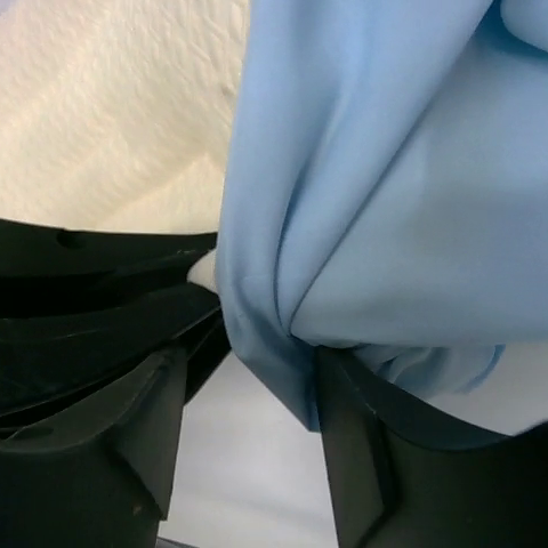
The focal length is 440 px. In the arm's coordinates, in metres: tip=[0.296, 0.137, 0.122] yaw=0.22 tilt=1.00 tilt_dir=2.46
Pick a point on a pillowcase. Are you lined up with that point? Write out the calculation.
Pillowcase: at (399, 171)
Spot straight below the gripper: (245, 349)
Offset right in the picture ≈ 0.043 m
Offset up in the picture ≈ 0.056 m
Picture right, in the arm's axes = (cos(yaw), sin(yaw)) = (cos(0.22), sin(0.22)) = (0.976, 0.218)
Picture up, in the arm's axes = (-sin(yaw), cos(yaw)) = (-0.218, 0.976)
Move = offset right · picture right + offset up · picture up = 0.043 · (0.976, 0.218) + 0.056 · (-0.218, 0.976) = (0.030, 0.064) m
Goal = tip + move = (0.296, 0.137) + (0.030, 0.064) = (0.326, 0.201) m
Distance to move = √(0.030² + 0.064²) = 0.071 m
Lined up (within 0.02 m)? 0.071 ≥ 0.02, so no
